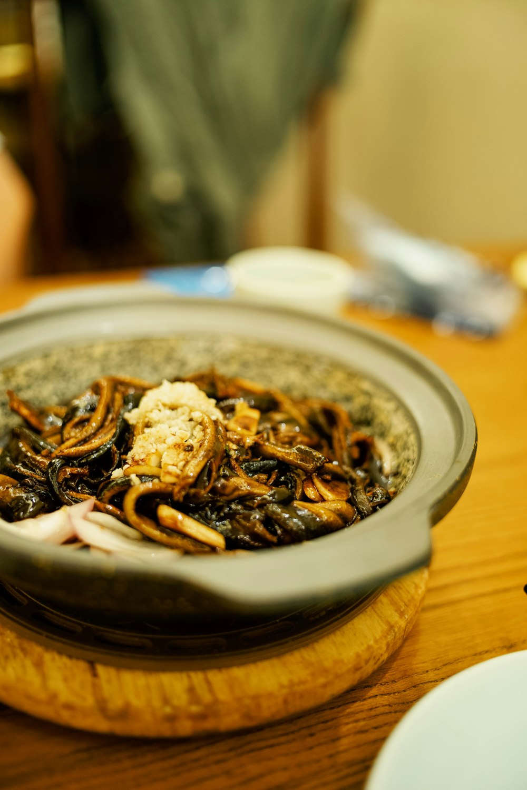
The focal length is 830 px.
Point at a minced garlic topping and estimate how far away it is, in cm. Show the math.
Pixel: (169, 426)
Opposite edges: (145, 464), (195, 385)
Size in pixels = √((195 - 145)² + (464 - 385)²) = 93 px
Actual size ≈ 4.5 cm
Distance from the camera = focal length · actual size / size in pixels = 830 · 4.5 / 93 = 40.2 cm
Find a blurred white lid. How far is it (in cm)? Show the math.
Pixel: (292, 278)
Opposite edges: (227, 268), (351, 284)
Size in pixels = √((351 - 227)² + (284 - 268)²) = 125 px
Actual size ≈ 10.8 cm
Distance from the camera = focal length · actual size / size in pixels = 830 · 10.8 / 125 = 71.7 cm
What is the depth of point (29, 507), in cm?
37.4
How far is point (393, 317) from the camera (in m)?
0.763
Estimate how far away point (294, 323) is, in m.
0.503
